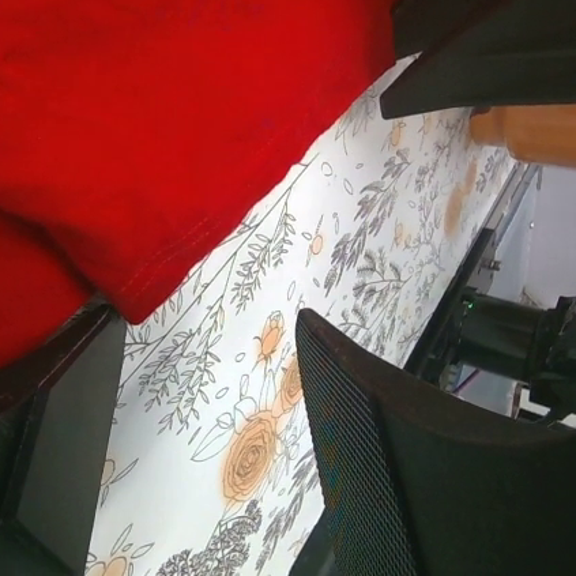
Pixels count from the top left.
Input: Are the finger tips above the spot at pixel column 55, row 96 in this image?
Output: no
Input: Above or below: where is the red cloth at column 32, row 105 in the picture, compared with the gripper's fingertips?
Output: above
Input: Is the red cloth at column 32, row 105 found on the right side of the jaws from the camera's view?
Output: no
